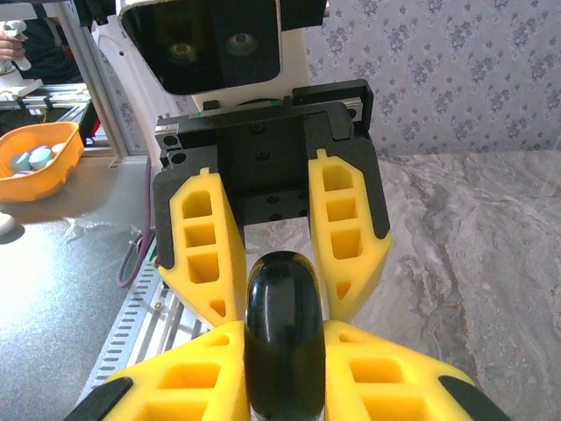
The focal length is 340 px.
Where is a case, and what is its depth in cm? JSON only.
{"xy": [282, 298], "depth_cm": 8.4}
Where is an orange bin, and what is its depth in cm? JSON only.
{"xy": [35, 158], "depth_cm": 76.3}
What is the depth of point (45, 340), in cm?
43.6
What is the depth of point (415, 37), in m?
0.65
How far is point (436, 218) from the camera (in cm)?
57.7
